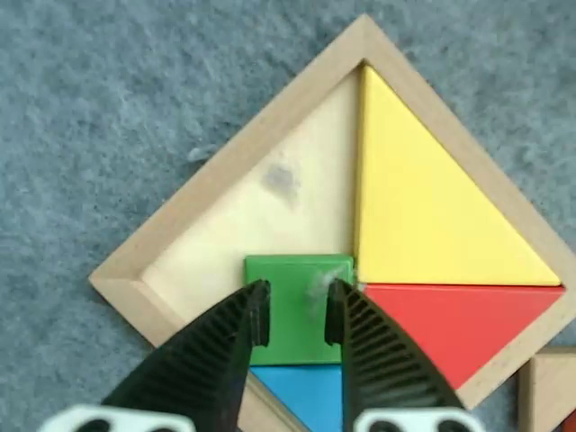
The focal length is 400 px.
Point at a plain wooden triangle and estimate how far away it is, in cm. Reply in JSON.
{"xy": [548, 391], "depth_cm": 13.7}
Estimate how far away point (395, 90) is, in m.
0.127
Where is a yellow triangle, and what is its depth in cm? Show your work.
Location: (423, 206)
Edges: (359, 267), (465, 173)
Size in the image = √((465 - 359)² + (267 - 173)²) = 142 px
True size ≈ 4.5 cm
Distance from the camera = focal length × true size / size in the image = 400 × 4.5 / 142 = 12.7 cm
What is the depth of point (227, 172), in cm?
12.7
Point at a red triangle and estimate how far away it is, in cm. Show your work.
Location: (442, 324)
Edges: (463, 383), (464, 286)
Size in the image = √((464 - 463)² + (383 - 286)²) = 97 px
True size ≈ 3.3 cm
Distance from the camera = focal length × true size / size in the image = 400 × 3.3 / 97 = 13.6 cm
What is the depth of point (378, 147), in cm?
12.8
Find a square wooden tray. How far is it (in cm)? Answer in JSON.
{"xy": [225, 157], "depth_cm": 12.6}
